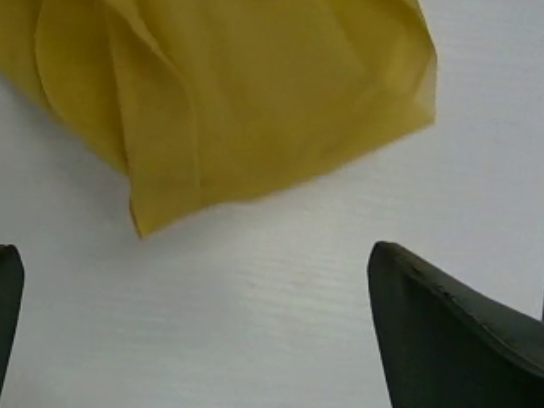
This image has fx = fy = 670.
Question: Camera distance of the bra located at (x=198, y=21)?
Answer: 23.4 centimetres.

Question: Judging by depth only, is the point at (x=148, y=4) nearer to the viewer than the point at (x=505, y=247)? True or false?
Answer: True.

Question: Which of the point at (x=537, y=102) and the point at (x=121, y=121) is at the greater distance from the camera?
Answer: The point at (x=537, y=102).

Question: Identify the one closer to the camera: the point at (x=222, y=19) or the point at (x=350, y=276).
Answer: The point at (x=222, y=19).

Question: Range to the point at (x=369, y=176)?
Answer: 30.1 centimetres.

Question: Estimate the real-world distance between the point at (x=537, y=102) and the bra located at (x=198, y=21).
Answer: 16.9 centimetres.

